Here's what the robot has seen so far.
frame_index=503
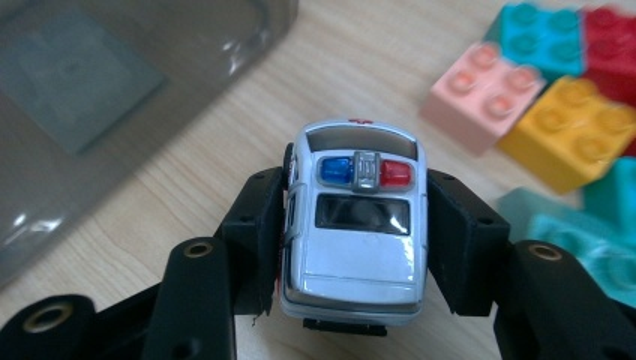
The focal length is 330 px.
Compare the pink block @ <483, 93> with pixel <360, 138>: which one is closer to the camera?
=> pixel <360, 138>
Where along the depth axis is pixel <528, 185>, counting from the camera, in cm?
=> 13.0
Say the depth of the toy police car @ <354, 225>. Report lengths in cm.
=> 7.8
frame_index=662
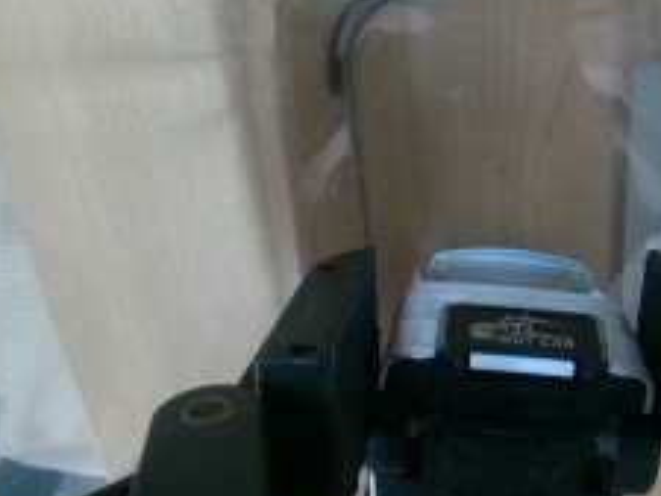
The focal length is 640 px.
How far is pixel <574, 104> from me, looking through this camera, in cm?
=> 12.2
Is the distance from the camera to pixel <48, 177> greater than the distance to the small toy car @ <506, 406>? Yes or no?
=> Yes
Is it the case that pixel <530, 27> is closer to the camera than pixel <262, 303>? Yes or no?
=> Yes
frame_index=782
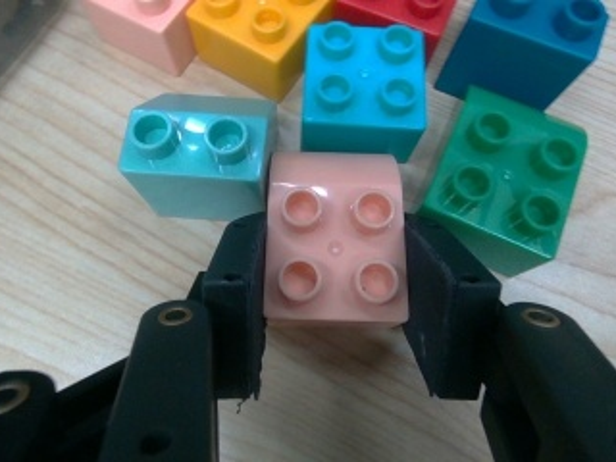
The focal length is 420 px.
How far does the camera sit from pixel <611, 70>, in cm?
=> 13.7
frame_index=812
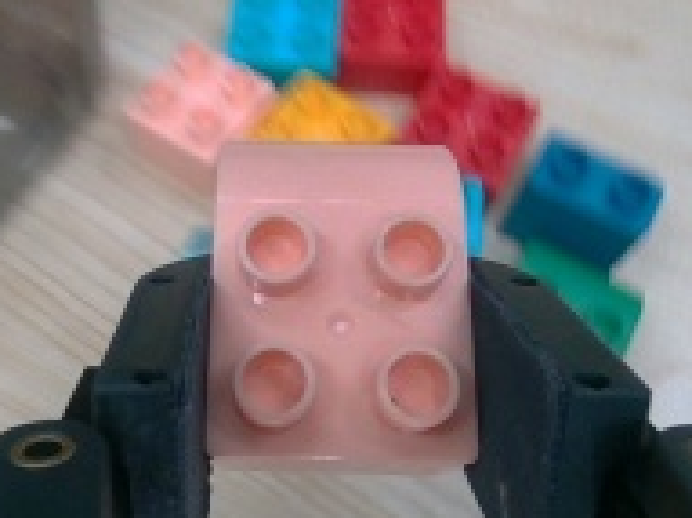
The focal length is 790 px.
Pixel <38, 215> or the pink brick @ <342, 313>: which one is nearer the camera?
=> pink brick @ <342, 313>
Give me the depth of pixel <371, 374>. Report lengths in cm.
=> 10.4
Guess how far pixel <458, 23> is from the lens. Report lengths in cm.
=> 26.5
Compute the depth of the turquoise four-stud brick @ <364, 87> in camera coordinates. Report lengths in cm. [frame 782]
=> 11.0
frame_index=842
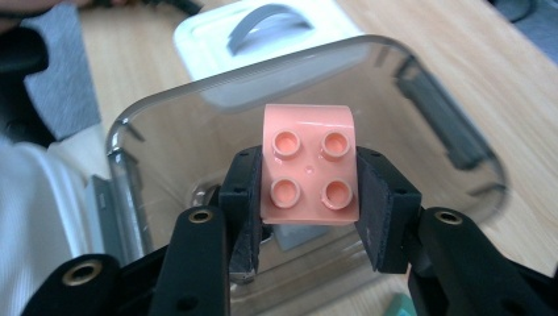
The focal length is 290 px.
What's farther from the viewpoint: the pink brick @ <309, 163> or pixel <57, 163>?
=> pixel <57, 163>
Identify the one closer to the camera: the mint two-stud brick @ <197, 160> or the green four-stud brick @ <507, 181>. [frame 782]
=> mint two-stud brick
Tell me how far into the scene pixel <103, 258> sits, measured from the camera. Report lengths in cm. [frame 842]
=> 5.9
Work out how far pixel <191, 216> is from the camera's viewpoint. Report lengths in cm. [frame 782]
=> 11.4
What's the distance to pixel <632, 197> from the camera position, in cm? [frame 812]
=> 21.0
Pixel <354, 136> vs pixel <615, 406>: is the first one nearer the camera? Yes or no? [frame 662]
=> No
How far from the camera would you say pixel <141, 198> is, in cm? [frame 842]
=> 19.1
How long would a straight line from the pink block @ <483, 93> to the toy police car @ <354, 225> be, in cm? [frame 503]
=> 8.3
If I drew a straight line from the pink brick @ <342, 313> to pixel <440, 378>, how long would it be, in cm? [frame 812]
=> 1.5
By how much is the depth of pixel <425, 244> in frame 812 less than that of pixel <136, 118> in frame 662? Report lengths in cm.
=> 2.9
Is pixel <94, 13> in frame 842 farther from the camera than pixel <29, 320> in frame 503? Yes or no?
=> Yes
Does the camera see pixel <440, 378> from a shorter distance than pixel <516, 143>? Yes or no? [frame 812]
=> Yes
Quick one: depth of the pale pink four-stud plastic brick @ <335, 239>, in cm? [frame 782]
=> 8.8
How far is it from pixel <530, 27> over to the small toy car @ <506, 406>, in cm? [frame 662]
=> 7.5
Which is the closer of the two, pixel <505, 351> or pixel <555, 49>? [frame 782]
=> pixel <505, 351>
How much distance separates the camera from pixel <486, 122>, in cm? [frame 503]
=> 11.9
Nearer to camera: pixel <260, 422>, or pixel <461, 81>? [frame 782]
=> pixel <260, 422>
